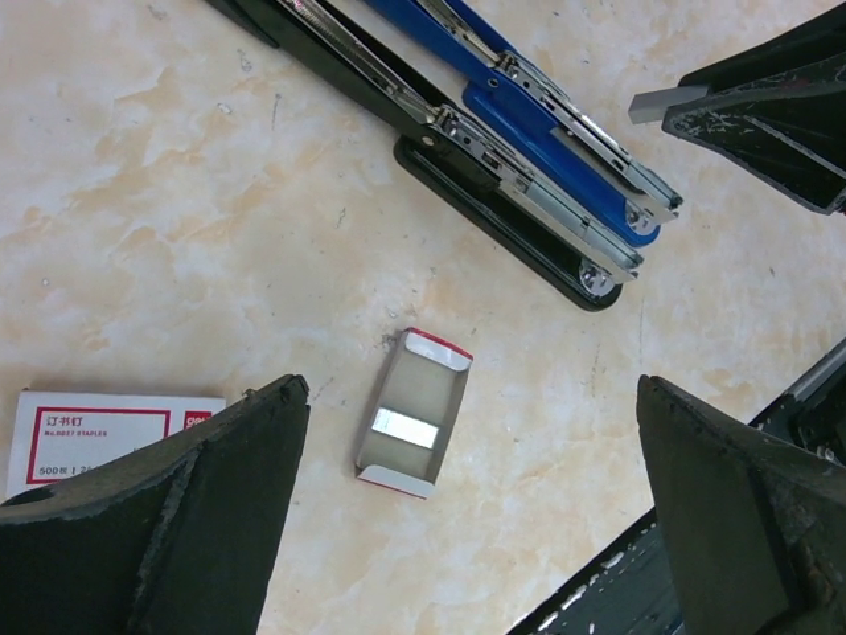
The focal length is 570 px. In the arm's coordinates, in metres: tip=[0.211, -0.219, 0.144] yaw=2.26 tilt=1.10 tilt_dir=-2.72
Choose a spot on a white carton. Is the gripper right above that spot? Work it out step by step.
White carton: at (77, 429)
Where the gripper would land: (338, 401)
Error right in the image ≈ -0.100 m
Error up in the image ≈ -0.012 m
Image right, in the arm's axes = (cos(yaw), sin(yaw)) = (cos(2.26), sin(2.26)) = (-0.636, 0.772)
Image up, in the arm's axes = (-sin(yaw), cos(yaw)) = (-0.772, -0.636)
Move = error right × image right + error up × image up = -0.100 × (-0.636, 0.772) + (-0.012) × (-0.772, -0.636) = (0.073, -0.070) m
New position = tip + move = (0.211, -0.219) + (0.073, -0.070) = (0.284, -0.289) m
Length of the move = √(0.073² + (-0.070)²) = 0.101 m
Lined up (within 0.02 m)? 0.101 ≥ 0.02, so no
